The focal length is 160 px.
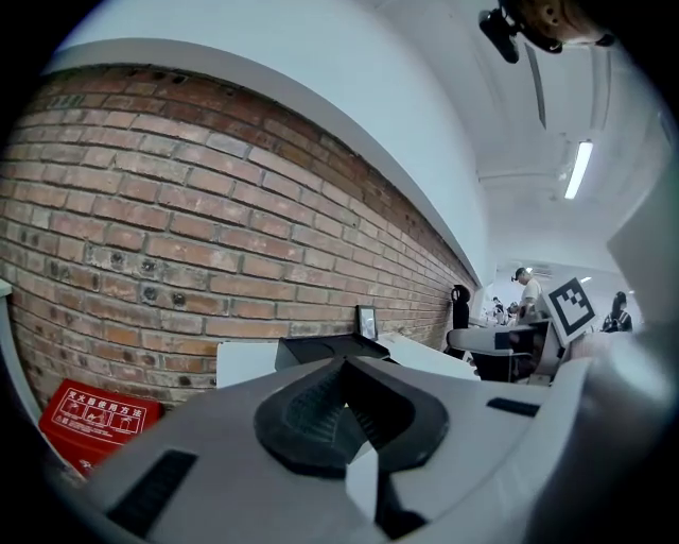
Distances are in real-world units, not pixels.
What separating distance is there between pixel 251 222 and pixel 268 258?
0.11 metres

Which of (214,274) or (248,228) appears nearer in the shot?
(214,274)

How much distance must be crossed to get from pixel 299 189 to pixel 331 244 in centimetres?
20.3

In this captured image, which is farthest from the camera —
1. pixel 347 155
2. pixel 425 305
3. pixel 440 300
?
pixel 440 300

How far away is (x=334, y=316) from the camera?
573 mm

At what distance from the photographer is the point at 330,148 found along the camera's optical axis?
47.7cm

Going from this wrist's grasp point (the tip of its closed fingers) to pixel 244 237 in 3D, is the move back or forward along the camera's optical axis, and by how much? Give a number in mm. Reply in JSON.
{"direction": "forward", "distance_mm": 258}

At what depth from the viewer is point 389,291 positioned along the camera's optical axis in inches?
30.17

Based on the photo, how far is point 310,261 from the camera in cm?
49.2

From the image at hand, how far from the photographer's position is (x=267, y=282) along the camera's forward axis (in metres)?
0.42

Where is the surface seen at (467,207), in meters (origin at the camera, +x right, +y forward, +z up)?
(1.146, 1.172, 0.599)

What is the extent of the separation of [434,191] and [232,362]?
1024 millimetres

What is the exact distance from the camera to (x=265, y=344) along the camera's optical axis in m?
0.42

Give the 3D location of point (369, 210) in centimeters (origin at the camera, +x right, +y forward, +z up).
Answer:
(11.7, 62.5, 25.7)

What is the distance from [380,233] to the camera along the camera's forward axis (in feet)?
2.22

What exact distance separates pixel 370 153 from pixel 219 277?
60.9 centimetres

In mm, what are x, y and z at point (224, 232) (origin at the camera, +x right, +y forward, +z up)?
(-287, 336, 102)

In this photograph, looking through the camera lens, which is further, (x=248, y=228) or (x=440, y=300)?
(x=440, y=300)

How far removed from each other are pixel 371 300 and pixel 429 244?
63.6 cm

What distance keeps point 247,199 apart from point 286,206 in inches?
4.31

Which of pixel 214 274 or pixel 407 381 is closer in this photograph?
pixel 407 381

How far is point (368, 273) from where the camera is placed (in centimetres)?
65.8

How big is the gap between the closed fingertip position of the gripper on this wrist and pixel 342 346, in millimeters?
301

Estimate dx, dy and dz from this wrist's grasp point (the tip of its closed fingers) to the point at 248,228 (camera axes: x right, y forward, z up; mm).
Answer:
(-246, 262, 169)

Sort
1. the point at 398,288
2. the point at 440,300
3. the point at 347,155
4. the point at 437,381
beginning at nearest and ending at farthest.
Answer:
1. the point at 437,381
2. the point at 347,155
3. the point at 398,288
4. the point at 440,300

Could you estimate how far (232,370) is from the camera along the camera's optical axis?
0.27m

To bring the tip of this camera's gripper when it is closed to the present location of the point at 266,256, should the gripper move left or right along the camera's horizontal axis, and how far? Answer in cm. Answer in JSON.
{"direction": "left", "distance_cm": 21.0}
